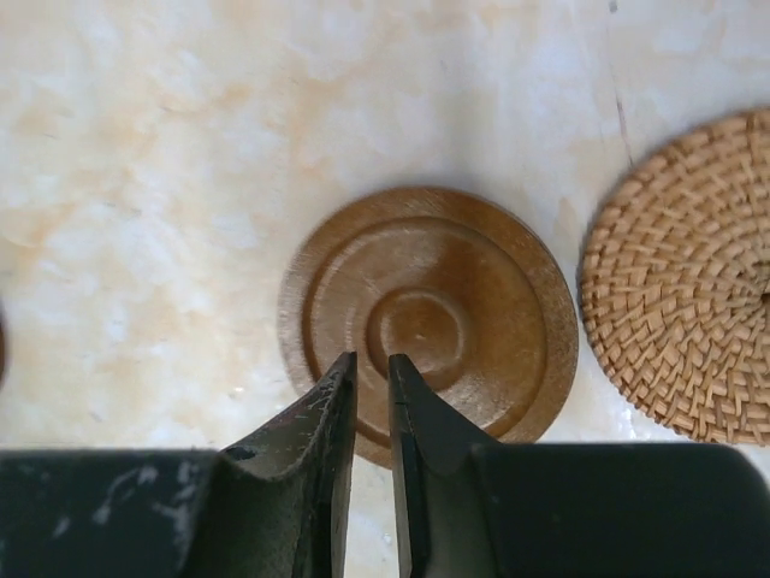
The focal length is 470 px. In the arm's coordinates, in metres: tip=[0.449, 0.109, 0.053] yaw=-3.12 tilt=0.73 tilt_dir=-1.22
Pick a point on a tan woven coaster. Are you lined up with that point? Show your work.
Tan woven coaster: pixel (677, 258)
Going straight down, the gripper lands at: (395, 333)
Error right in the picture ≈ 0.092 m
Error up in the picture ≈ 0.031 m
Picture right, in the arm's axes = (cos(yaw), sin(yaw)) = (cos(-3.12), sin(-3.12)) = (-1.000, -0.022)
Picture up, in the arm's axes = (-sin(yaw), cos(yaw)) = (0.022, -1.000)
Move = error right × picture right + error up × picture up = 0.092 × (-1.000, -0.022) + 0.031 × (0.022, -1.000) = (-0.091, -0.033) m
Target = tip + move = (0.449, 0.109) + (-0.091, -0.033) = (0.358, 0.076) m
Distance to move = √((-0.091)² + (-0.033)²) = 0.097 m
Lined up (within 0.02 m)? 0.097 ≥ 0.02, so no
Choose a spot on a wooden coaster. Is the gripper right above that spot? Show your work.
Wooden coaster: pixel (426, 273)
Going straight down, the gripper lands at: (395, 333)
Error right in the picture ≈ 0.011 m
Error up in the picture ≈ 0.023 m
Picture right, in the arm's axes = (cos(yaw), sin(yaw)) = (cos(-3.12), sin(-3.12)) = (-1.000, -0.022)
Picture up, in the arm's axes = (-sin(yaw), cos(yaw)) = (0.022, -1.000)
Move = error right × picture right + error up × picture up = 0.011 × (-1.000, -0.022) + 0.023 × (0.022, -1.000) = (-0.010, -0.023) m
Target = tip + move = (0.449, 0.109) + (-0.010, -0.023) = (0.439, 0.086) m
Distance to move = √((-0.010)² + (-0.023)²) = 0.025 m
Lined up (within 0.02 m)? 0.025 ≥ 0.02, so no
